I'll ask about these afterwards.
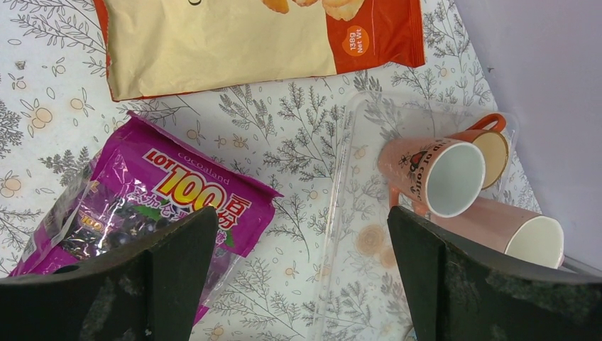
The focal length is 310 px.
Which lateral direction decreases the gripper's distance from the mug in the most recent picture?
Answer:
right
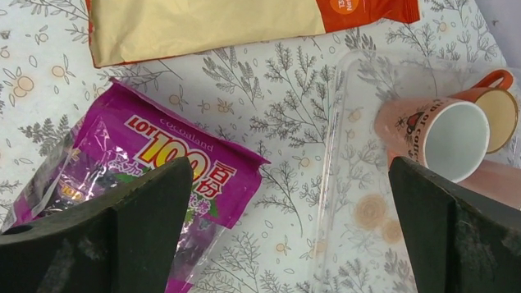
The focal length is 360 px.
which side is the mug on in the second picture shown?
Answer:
right
